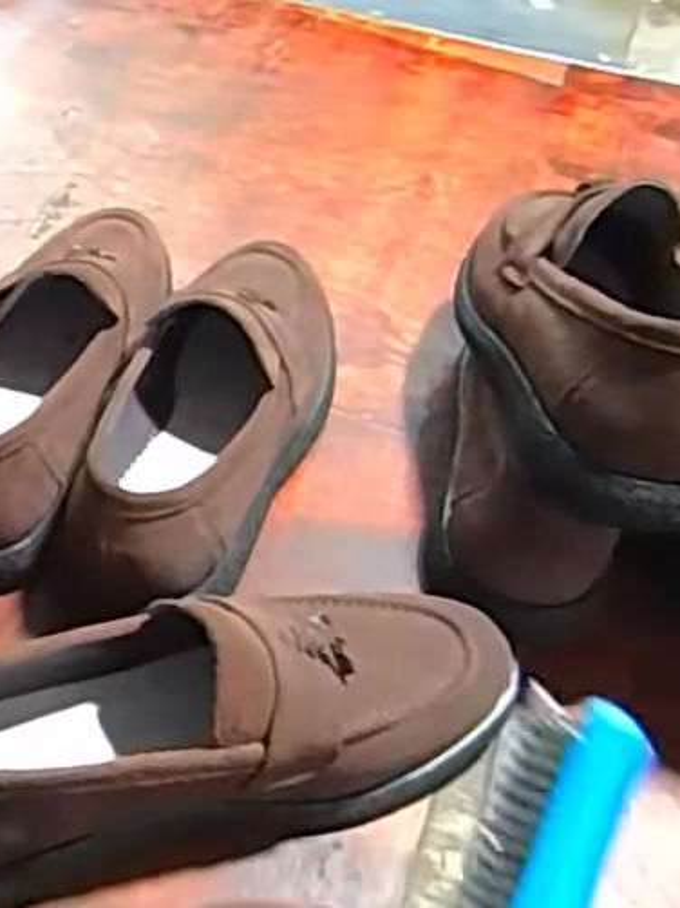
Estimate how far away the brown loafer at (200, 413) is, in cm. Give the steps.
Opposite edges: (277, 241), (68, 627)
Real size ≈ 22.4 cm
Apparent size = sqrt((277 - 68)^2 + (627 - 241)^2) = 439 px
Focal length ≈ 1090 px
Depth = focal length * real size / apparent size = 1090 * 22.4 / 439 = 55.6 cm
